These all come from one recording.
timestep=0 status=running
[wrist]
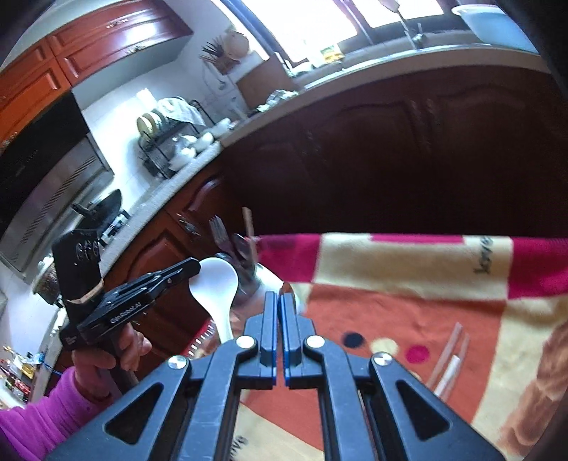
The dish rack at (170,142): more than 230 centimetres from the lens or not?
no
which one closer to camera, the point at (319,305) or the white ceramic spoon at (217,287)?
the white ceramic spoon at (217,287)
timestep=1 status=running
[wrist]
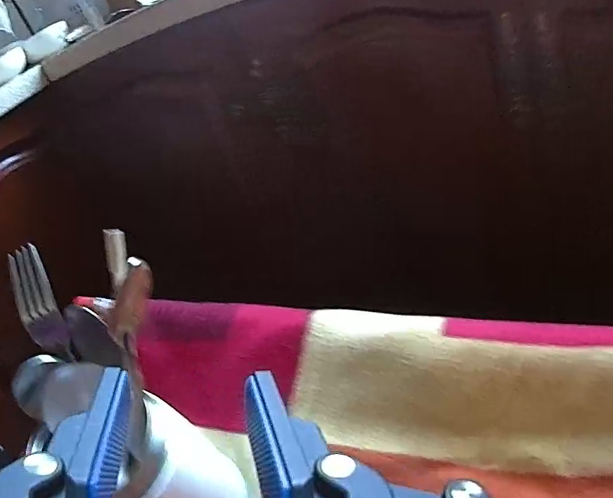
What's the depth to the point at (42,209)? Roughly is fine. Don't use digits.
seventy-one centimetres
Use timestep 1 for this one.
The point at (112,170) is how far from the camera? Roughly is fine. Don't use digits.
eighty-two centimetres
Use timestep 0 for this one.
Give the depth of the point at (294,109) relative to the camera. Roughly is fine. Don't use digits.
fifty-nine centimetres
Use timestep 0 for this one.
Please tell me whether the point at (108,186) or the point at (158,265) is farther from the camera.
the point at (108,186)
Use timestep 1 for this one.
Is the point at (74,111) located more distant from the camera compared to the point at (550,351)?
yes
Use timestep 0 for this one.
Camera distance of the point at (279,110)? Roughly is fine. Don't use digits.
sixty-two centimetres
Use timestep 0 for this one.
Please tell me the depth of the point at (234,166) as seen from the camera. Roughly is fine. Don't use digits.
ninety-seven centimetres
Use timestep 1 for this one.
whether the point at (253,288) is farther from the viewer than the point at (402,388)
yes
